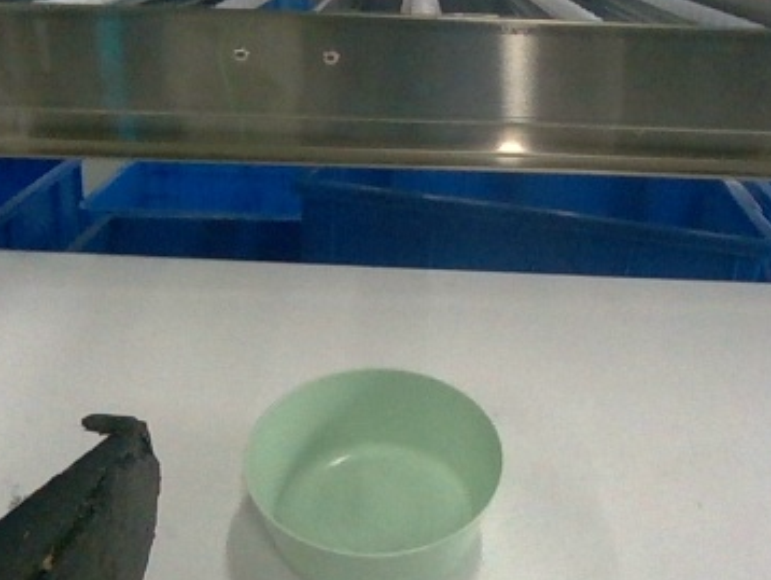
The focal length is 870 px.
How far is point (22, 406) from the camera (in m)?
0.477
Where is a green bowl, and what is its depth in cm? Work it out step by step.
Position in the image: (373, 464)
Edges: (246, 484), (496, 484)
Span in the image = 496 − 246 = 250 px
Actual span ≈ 11.8 cm
Distance = focal length × actual span ÷ span in the image = 870 × 11.8 ÷ 250 = 41.1 cm
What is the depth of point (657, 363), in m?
0.541
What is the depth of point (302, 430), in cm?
42.7
